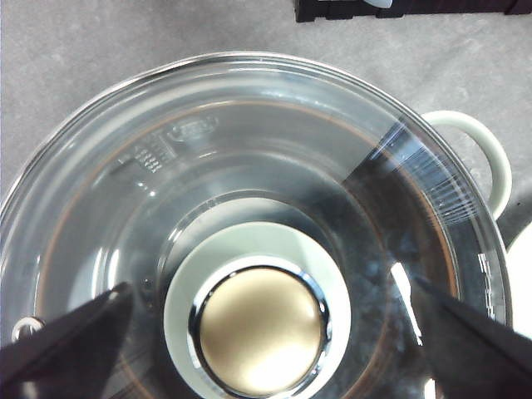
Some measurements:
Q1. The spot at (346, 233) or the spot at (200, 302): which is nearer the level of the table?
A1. spot at (346, 233)

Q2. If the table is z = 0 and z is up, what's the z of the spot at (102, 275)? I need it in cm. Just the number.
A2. 10.0

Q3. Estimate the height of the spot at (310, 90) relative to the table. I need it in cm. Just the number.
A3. 13.6

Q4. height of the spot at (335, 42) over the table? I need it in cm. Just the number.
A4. 0.0

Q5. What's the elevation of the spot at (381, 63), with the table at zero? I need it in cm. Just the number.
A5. 0.0

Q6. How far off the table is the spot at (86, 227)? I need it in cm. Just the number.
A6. 11.9

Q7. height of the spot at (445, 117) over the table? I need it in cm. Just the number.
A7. 12.3

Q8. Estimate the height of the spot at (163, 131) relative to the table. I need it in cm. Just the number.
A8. 13.3

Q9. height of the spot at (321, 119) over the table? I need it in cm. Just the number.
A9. 12.4

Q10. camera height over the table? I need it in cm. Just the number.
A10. 31.6

